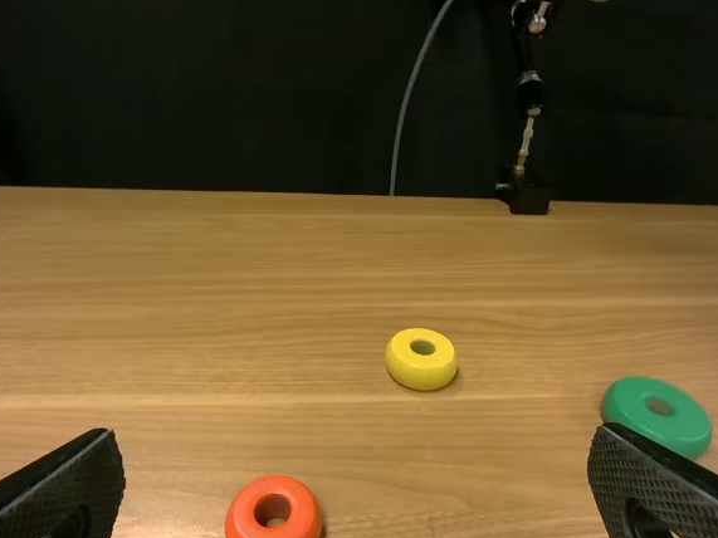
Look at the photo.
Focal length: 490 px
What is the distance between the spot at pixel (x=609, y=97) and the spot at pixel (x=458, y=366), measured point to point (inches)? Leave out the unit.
21.8

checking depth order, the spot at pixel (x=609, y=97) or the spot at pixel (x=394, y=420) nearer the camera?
spot at pixel (x=394, y=420)

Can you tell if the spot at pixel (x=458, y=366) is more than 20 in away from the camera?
no

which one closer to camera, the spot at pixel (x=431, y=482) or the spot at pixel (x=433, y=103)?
spot at pixel (x=431, y=482)

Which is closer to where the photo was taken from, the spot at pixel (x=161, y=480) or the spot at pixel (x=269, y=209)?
spot at pixel (x=161, y=480)

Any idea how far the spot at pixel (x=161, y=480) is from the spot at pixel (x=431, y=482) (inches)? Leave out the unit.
5.5

